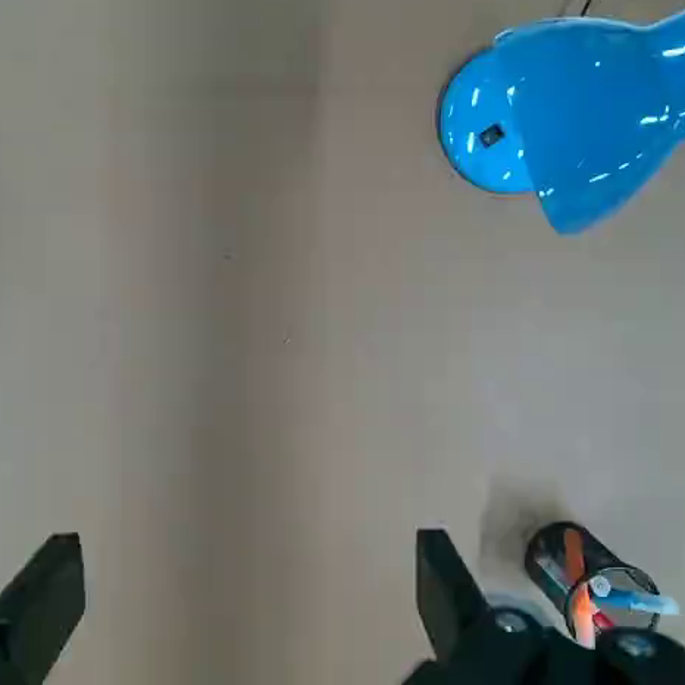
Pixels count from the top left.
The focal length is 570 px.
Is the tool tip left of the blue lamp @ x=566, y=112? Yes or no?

Yes.

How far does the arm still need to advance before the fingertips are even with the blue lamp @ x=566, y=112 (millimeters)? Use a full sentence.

In the gripper's forward direction, the gap from the tips to the blue lamp @ x=566, y=112 measures 111 millimeters.

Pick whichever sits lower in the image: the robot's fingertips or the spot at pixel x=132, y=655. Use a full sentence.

The spot at pixel x=132, y=655 is lower in the image.

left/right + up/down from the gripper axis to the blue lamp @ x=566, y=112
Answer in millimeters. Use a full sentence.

To center the blue lamp @ x=566, y=112 on the tool axis, the gripper moves 132 millimeters to the right and 141 millimeters up.

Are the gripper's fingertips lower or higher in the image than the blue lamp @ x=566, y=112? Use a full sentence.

In the image, the gripper's fingertips appear lower than the blue lamp @ x=566, y=112.

